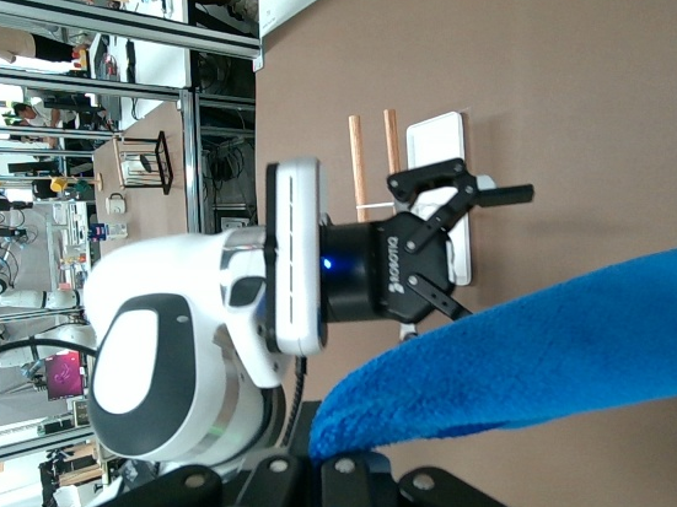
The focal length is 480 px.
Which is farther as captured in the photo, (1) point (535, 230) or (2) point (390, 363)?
(1) point (535, 230)

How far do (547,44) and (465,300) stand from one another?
0.341 m

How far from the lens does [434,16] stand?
68.4cm

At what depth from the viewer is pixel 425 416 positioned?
4.74 inches

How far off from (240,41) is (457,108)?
27.98 inches

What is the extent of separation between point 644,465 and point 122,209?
2727 millimetres

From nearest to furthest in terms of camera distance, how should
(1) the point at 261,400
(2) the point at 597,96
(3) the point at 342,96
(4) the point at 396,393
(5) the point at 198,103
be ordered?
(4) the point at 396,393 → (1) the point at 261,400 → (2) the point at 597,96 → (3) the point at 342,96 → (5) the point at 198,103

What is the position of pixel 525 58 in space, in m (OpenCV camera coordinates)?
(0.226, -0.236, 0.565)

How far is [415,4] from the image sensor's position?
2.344ft

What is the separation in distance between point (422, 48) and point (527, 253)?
35.2 centimetres

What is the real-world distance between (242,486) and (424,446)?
71.4 centimetres

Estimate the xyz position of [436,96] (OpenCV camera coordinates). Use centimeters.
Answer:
(14.4, -22.9, 69.0)

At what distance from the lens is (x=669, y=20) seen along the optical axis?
43.4cm

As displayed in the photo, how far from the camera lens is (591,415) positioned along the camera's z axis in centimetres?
52.2

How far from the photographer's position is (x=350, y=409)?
0.124 meters

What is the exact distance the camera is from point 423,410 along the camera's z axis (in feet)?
0.396

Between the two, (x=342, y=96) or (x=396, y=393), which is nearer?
(x=396, y=393)

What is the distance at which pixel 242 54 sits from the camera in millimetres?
1175

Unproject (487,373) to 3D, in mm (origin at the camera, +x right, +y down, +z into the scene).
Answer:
(39, 32, 123)

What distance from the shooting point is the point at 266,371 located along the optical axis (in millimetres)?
342

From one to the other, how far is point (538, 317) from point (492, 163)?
52.1cm

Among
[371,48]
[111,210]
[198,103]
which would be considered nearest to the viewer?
[371,48]

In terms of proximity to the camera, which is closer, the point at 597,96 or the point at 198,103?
the point at 597,96
